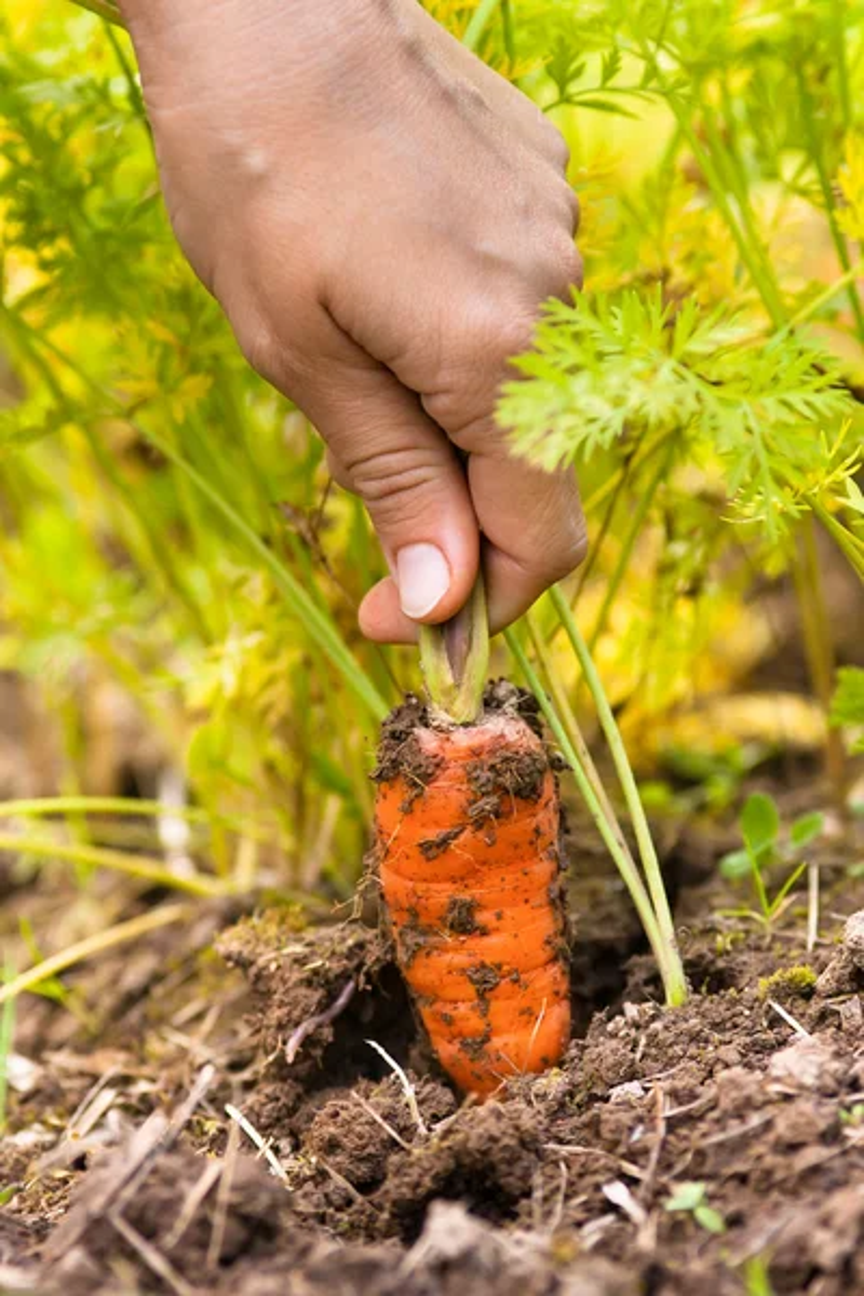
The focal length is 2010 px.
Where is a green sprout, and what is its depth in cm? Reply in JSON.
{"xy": [770, 854], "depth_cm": 51.6}
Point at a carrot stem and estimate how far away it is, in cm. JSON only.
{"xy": [631, 802], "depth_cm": 43.9}
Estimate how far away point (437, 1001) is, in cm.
44.9
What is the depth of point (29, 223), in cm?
48.5
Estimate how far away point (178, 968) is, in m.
0.59
